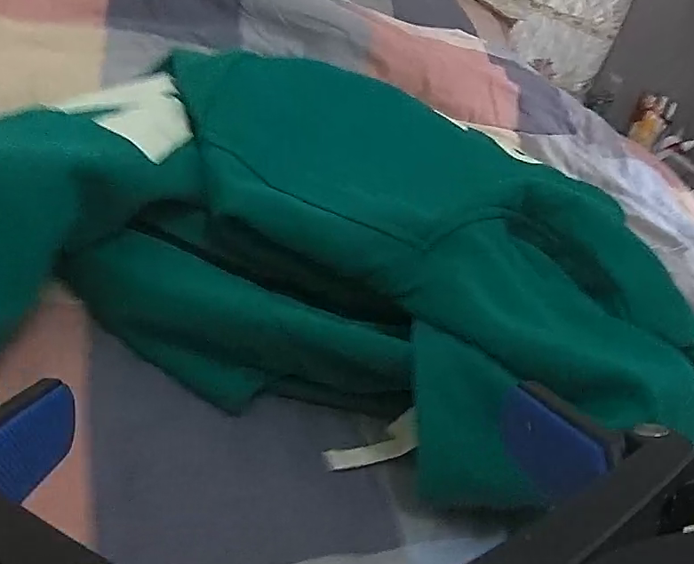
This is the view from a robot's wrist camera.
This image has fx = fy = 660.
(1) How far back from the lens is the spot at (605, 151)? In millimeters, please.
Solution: Somewhere near 939 mm.
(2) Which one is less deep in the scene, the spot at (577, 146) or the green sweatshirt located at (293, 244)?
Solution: The nearer one is the green sweatshirt located at (293, 244).
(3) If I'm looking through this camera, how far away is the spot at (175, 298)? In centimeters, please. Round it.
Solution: 35 cm, roughly.
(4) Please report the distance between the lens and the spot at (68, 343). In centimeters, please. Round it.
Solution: That's 34 cm.
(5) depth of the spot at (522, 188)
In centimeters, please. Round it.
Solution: Roughly 40 cm from the viewpoint.
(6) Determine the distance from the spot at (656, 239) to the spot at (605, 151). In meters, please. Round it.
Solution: Looks like 0.22 m.
